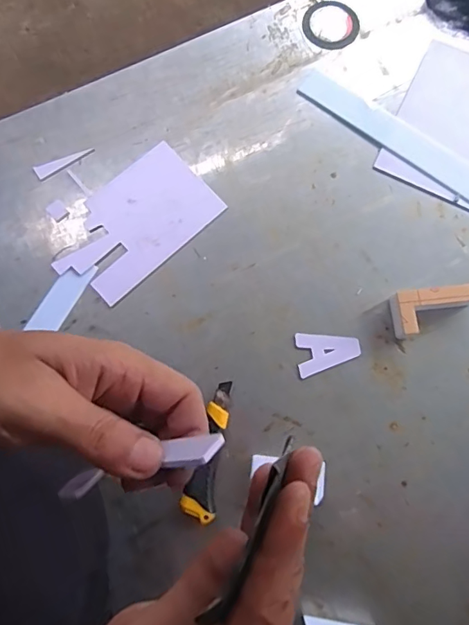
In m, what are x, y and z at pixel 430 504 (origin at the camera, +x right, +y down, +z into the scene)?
(0.243, 0.235, 0.601)

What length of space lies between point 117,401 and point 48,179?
55.2 centimetres

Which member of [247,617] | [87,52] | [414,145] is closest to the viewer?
[247,617]

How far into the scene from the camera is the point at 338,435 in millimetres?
610

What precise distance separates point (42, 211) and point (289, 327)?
14.94 inches

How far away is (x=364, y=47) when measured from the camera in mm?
713

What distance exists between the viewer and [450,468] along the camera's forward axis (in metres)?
0.604

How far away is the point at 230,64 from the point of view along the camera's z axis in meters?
0.715

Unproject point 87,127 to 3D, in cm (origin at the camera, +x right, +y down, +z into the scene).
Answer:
(-21.6, -27.3, 70.3)

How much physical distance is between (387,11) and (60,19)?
1.391 meters

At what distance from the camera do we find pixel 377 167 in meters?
0.676

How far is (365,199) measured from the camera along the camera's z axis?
26.38 inches

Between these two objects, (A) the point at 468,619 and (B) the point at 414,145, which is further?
(B) the point at 414,145

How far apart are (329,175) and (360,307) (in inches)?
7.75

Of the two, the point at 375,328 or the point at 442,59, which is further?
the point at 442,59

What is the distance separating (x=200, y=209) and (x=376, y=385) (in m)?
0.337

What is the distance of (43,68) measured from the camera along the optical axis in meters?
1.664

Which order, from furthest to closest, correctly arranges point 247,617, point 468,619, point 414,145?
1. point 414,145
2. point 468,619
3. point 247,617

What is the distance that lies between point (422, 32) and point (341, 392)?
582 millimetres

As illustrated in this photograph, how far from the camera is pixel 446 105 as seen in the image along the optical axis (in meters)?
0.693

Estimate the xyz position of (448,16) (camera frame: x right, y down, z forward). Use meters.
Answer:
(0.347, -0.482, 0.729)

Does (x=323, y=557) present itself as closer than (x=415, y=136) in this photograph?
Yes

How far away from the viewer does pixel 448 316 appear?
63.7cm
